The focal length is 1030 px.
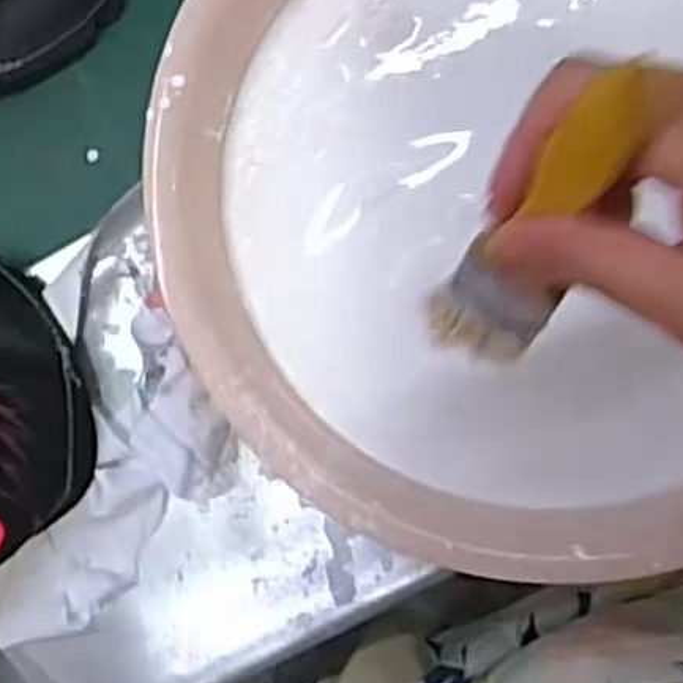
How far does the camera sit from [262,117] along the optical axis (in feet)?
1.473

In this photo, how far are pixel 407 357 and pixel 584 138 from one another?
0.619ft

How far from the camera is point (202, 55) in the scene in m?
0.418

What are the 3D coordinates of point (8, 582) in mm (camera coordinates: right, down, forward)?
(-171, 123, 528)

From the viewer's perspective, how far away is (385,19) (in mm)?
443

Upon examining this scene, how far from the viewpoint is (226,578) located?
1.699 ft

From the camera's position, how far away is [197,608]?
51.7 cm

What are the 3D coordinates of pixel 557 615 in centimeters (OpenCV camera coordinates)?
(10.4, 13.2, 50.3)

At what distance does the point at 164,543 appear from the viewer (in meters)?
0.525

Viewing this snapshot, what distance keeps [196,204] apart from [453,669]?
0.824 ft

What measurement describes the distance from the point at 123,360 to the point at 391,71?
8.13 inches

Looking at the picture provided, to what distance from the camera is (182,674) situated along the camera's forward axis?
514 millimetres

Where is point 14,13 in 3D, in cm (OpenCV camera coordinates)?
(-18.0, -18.1, 55.7)

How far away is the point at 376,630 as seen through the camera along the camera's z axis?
0.538m

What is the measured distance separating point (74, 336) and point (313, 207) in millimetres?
152

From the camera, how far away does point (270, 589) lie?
0.512 m

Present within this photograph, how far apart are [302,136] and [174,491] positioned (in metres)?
0.187
